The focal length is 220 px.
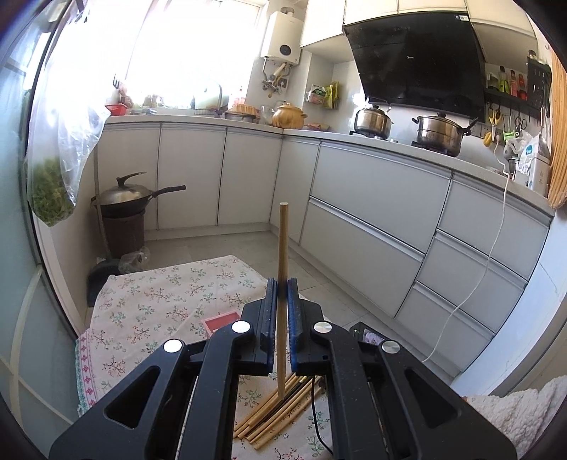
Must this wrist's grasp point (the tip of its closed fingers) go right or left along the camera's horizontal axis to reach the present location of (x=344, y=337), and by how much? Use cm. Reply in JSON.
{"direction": "right", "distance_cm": 2.1}

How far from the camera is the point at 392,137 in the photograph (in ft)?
4.090

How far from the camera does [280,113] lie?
132.3 centimetres

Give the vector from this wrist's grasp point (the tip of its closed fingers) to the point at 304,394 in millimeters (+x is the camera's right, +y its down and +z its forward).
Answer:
(41, 278, 199)

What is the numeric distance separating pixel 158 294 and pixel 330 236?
875 millimetres

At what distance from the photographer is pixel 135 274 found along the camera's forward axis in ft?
1.797

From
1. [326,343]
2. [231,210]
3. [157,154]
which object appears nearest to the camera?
[326,343]

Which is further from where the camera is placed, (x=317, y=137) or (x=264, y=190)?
(x=264, y=190)

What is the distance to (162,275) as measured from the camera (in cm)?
57.2

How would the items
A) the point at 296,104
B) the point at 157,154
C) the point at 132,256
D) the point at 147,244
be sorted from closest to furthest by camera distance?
the point at 132,256 < the point at 157,154 < the point at 147,244 < the point at 296,104

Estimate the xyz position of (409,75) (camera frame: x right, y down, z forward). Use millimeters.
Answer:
(804, -999, 952)

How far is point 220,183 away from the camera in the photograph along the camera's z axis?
132.2 centimetres

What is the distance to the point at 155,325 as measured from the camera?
41.1cm

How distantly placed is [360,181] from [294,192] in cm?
50.7

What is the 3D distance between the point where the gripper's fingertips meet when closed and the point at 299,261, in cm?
123.7

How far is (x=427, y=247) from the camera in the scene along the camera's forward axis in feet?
2.248

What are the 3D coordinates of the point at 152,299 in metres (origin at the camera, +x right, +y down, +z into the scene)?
(-0.342, 0.179, 0.479)

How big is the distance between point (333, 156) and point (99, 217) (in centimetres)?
116.7

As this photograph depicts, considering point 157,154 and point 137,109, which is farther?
point 137,109

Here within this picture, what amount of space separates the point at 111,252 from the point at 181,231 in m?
0.505

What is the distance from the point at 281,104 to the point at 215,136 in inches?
35.25

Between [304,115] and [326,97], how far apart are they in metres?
0.453

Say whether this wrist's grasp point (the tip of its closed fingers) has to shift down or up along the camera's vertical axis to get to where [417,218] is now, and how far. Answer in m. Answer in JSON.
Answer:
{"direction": "up", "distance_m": 0.081}

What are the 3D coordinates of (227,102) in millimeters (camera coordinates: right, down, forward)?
(-457, -1057, 1527)

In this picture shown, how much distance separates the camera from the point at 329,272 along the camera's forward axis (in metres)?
1.206

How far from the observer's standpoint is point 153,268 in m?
0.998

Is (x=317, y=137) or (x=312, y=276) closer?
(x=317, y=137)
